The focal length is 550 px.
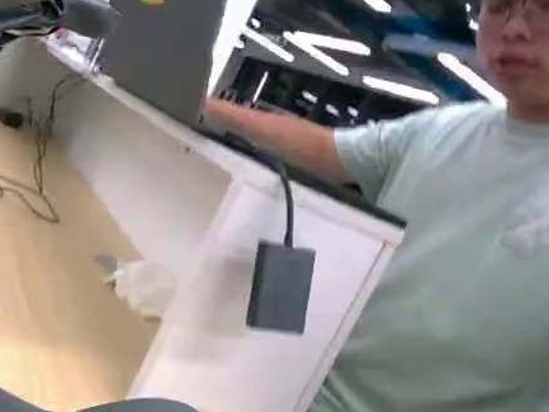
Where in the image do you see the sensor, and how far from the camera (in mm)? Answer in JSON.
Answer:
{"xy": [280, 285], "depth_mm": 434}

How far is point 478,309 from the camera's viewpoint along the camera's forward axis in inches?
26.44

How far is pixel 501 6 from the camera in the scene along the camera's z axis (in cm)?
66.9

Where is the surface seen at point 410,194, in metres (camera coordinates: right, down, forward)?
(0.175, -0.016, 0.774)

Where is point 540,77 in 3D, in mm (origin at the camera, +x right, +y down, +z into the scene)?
(292, -144, 667)

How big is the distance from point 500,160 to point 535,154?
0.125ft

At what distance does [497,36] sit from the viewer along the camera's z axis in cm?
67.3

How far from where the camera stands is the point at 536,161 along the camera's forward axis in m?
0.684

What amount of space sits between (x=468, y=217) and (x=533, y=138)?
11.7 centimetres

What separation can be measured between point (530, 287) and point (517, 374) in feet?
0.328

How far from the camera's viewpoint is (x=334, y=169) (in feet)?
2.863

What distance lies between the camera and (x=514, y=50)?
65.8 centimetres

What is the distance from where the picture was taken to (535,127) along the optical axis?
27.64 inches

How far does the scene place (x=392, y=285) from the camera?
74.3 cm

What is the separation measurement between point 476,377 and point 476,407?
0.132 ft
